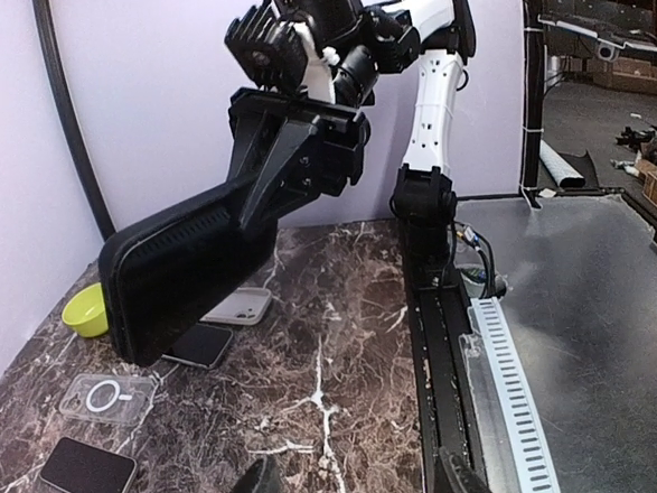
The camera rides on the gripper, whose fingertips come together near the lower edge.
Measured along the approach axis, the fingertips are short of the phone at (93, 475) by 5.5 in.
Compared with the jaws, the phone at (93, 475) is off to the left.
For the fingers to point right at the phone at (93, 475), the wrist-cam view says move down.
